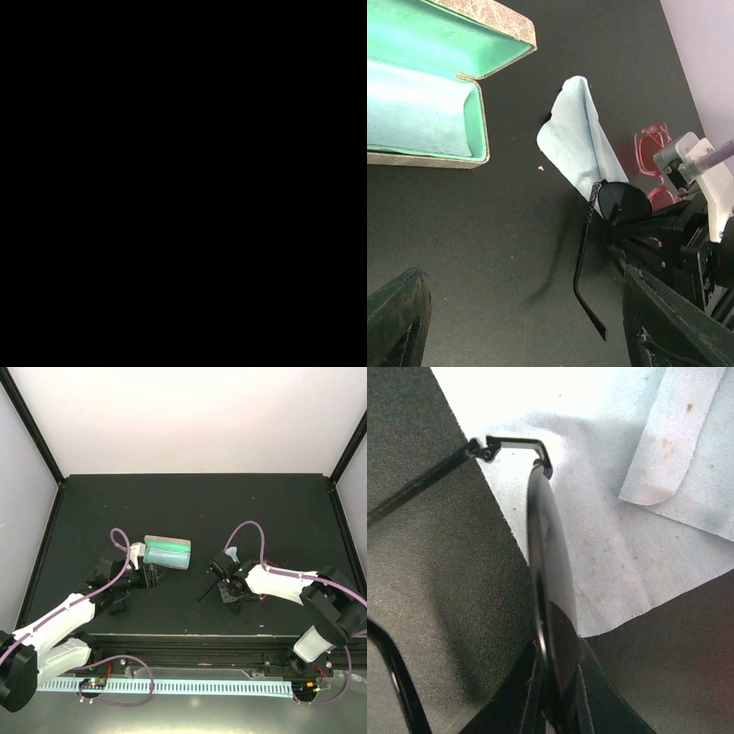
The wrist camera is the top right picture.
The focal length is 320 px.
### In the wrist cam, what up/down offset separates the end effector's pointing axis from the open beige case located at (373, 93) (millimetres)? Format: JSON Use signs: + is up.
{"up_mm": 34}

### If the hand keeps moving straight where it points, how far until the fingertips are level with the open beige case located at (373, 93) (millimetres)? Format: JSON
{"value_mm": 125}

### If I wanted my jaws lined up with the light blue cloth located at (577, 133), how far would I slide sideways (millimetres)? Format: JSON Positive means right.
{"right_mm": 51}

